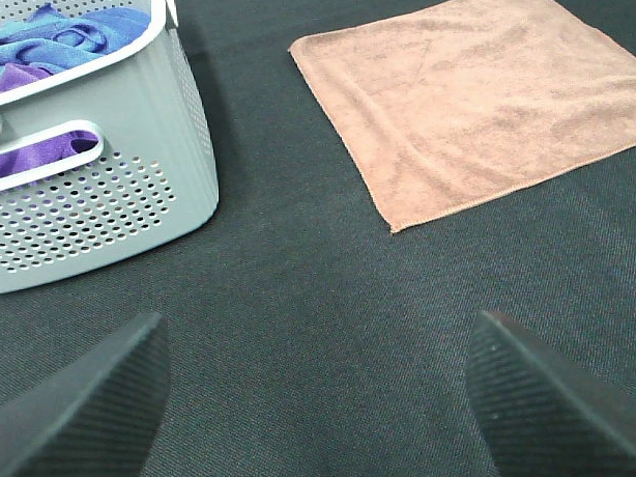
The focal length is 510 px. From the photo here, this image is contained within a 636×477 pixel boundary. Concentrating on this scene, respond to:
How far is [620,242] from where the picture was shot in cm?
41.6

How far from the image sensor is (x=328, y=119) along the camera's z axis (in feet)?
1.796

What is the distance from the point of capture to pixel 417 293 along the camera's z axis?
40.7 centimetres

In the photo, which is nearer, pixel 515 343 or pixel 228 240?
pixel 515 343

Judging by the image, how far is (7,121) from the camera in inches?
12.52

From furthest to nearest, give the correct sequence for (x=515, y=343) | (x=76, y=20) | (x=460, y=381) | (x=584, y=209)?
(x=76, y=20), (x=584, y=209), (x=460, y=381), (x=515, y=343)

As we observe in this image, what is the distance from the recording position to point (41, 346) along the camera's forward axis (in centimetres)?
41.6

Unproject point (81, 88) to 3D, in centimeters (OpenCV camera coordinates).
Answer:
(-14.7, -9.3, 31.7)

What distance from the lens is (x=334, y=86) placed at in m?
0.581

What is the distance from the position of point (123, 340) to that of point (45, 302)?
1.296ft

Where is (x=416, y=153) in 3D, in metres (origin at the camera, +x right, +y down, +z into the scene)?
(0.097, -0.083, 0.499)

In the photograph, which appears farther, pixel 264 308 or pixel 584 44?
pixel 584 44

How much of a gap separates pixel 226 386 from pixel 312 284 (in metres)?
0.103

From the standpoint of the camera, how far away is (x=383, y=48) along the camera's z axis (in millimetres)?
616

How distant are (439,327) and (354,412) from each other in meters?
0.090

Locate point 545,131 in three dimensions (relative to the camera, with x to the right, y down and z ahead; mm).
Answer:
(222, -105, 499)

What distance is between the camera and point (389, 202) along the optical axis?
18.40 inches

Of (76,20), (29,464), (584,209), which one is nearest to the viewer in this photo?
(29,464)

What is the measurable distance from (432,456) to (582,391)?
0.903ft

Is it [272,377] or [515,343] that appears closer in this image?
[515,343]

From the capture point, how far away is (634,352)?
14.19 inches

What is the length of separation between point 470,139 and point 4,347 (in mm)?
452

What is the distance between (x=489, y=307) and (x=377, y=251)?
0.325ft
